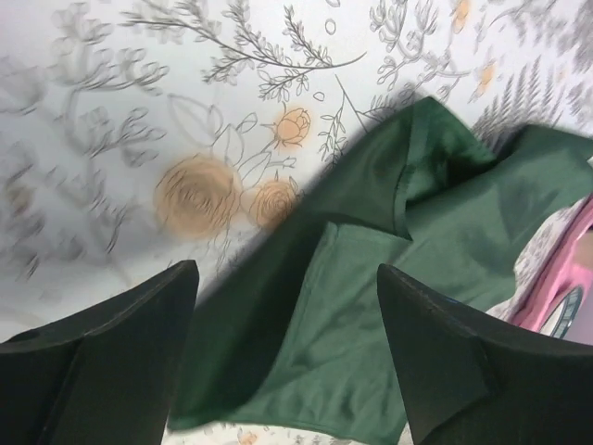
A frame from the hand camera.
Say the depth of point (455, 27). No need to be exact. 0.23m
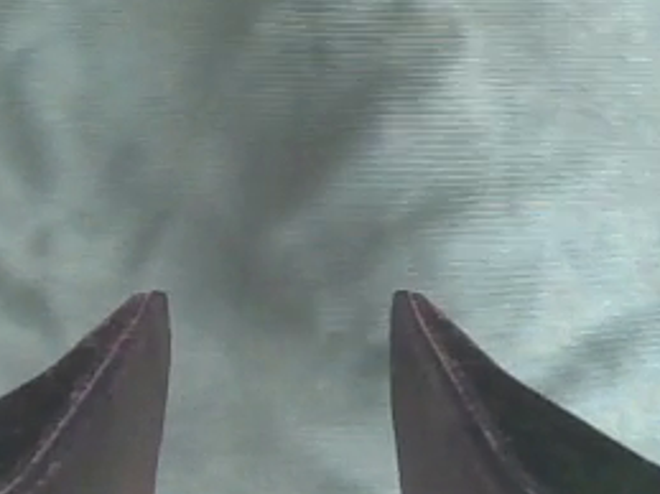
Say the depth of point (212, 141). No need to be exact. 0.19m
